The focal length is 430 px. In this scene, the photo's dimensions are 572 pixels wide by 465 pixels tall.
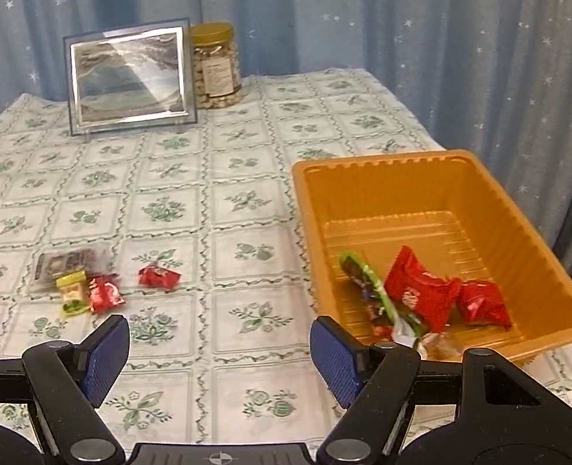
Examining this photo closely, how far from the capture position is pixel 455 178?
0.468 metres

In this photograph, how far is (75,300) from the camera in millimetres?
375

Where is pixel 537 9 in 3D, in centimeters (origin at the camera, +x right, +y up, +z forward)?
(69.6, 57.3, 90.9)

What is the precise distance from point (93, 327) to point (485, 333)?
13.84 inches

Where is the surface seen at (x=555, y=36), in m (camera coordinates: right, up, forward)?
(0.780, 0.527, 0.962)

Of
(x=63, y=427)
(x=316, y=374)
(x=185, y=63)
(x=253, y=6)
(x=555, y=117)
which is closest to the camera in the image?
(x=63, y=427)

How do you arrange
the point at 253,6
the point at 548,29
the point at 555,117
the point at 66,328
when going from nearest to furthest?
the point at 66,328, the point at 253,6, the point at 548,29, the point at 555,117

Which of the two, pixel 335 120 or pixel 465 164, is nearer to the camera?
pixel 465 164

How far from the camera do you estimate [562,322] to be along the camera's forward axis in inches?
11.67

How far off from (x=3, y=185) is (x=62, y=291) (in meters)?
0.293

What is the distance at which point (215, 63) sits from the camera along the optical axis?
689 millimetres

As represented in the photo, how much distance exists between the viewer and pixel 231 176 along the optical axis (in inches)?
21.64

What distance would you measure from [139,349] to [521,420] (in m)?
0.335

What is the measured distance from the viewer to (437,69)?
0.985 meters

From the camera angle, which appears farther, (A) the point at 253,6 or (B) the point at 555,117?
(B) the point at 555,117

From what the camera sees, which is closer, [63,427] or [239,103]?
[63,427]

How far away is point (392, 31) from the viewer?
922 mm

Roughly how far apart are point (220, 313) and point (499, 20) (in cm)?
89.8

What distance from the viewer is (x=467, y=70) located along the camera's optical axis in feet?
3.037

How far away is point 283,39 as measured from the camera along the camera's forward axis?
0.884 m

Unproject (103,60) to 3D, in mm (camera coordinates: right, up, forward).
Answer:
(-287, 278, 619)

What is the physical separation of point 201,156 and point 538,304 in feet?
1.521

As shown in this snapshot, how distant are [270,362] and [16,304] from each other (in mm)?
265
